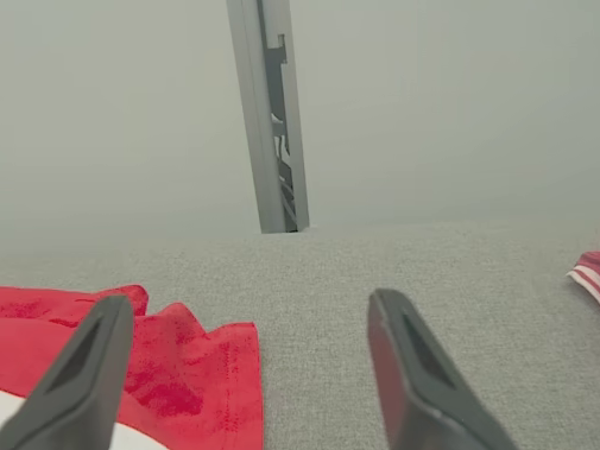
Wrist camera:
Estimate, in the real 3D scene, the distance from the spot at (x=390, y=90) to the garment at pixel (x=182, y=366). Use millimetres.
529 mm
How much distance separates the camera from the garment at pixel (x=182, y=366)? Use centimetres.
30.3 cm
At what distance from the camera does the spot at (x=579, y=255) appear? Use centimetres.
42.1 cm
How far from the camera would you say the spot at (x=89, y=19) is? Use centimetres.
71.7 cm
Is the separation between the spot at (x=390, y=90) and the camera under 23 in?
No
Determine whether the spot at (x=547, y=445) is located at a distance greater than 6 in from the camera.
Yes
